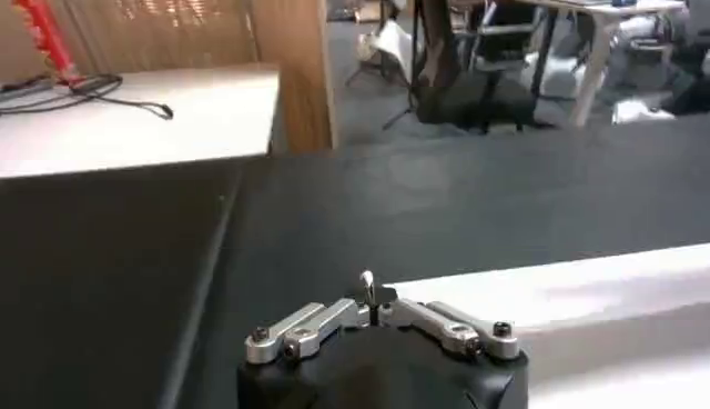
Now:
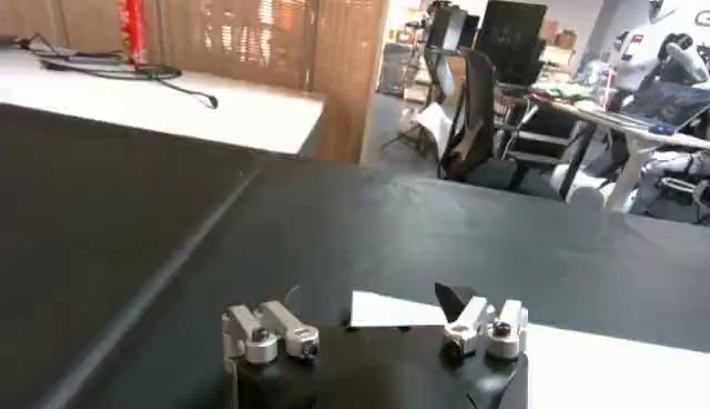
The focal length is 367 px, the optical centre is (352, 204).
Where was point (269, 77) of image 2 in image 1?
[212, 54]
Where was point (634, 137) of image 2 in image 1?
[598, 15]
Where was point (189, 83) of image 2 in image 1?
[133, 92]
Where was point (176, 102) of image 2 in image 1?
[129, 121]
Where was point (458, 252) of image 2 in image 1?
[448, 224]
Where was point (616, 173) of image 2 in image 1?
[585, 53]
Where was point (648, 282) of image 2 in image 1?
[626, 203]
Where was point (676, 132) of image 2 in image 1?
[638, 0]
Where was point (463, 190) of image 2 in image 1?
[437, 147]
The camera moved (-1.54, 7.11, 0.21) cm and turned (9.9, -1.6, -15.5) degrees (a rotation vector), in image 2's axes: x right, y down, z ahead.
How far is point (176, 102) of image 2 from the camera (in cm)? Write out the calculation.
Match in image 1: (129, 121)
Lens distortion: small
Corrected for the turn = (129, 121) rotated by (-9.9, 1.6, 15.5) degrees = (171, 134)
Disparity in y = 134 - 102 = 32 px
Pixels from centre = 134 - 204 = -70 px
Depth = (focal length * move down - pixels from centre * move ahead) / disparity = (367 * 7.11 - (-70) * 0.21) / 32 = (2609.37 - (-14.7)) / 32 = 2624.07 / 32 = 82.0 cm
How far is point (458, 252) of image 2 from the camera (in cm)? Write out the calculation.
Match in image 1: (448, 224)
Lens distortion: small
Corrected for the turn = (448, 224) rotated by (-9.9, 1.6, 15.5) degrees = (444, 316)
Disparity in y = 316 - 252 = 64 px
Pixels from centre = 316 - 204 = 112 px
Depth = (focal length * move down - pixels from centre * move ahead) / disparity = (367 * 7.11 - 112 * 0.21) / 64 = (2609.37 - 23.52) / 64 = 2585.85 / 64 = 40.4 cm
